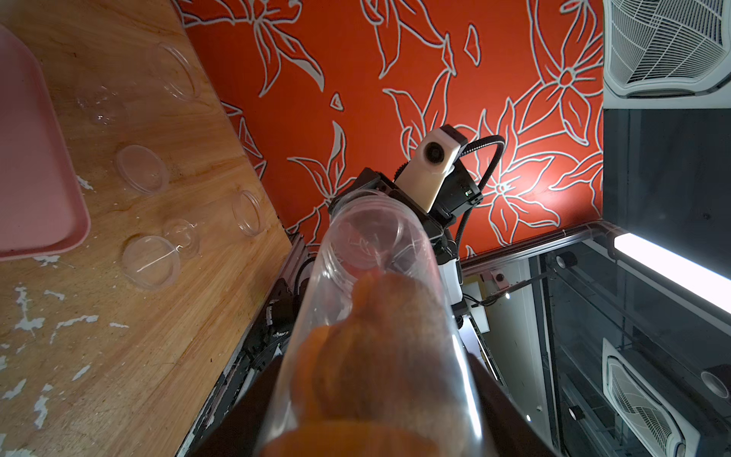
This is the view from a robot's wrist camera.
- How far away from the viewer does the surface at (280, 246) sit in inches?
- 26.7 inches.
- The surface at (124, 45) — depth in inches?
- That's 15.5 inches.
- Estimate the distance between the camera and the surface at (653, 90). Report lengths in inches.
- It's about 62.3 inches away.
